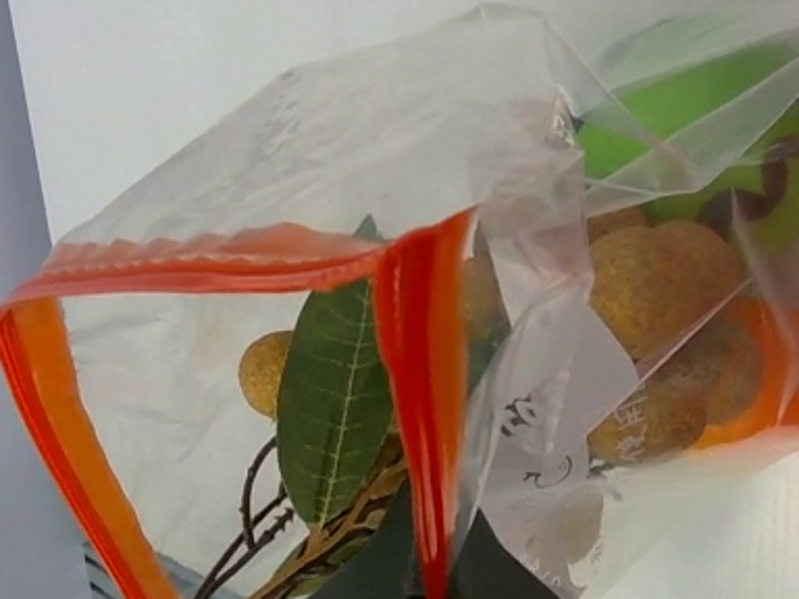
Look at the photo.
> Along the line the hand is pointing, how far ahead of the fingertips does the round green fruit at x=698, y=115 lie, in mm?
161 millimetres
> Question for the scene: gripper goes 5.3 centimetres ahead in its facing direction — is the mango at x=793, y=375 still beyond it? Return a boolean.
True
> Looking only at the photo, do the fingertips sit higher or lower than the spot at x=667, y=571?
Higher
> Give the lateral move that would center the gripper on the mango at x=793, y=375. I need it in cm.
Right 11 centimetres
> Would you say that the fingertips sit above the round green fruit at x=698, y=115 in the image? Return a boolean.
False
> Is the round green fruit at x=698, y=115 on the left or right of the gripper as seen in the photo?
Right
